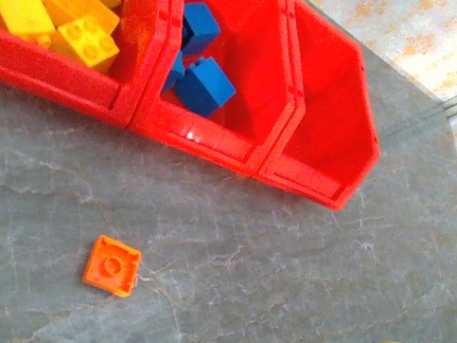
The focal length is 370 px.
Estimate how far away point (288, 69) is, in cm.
31.0
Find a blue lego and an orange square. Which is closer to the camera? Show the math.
Blue lego: at (205, 88), depth ≈ 31.4 cm
Orange square: at (113, 265), depth ≈ 25.3 cm
Compare the depths: 25.3 < 31.4
Answer: orange square
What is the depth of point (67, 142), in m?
0.268
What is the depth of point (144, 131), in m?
0.270
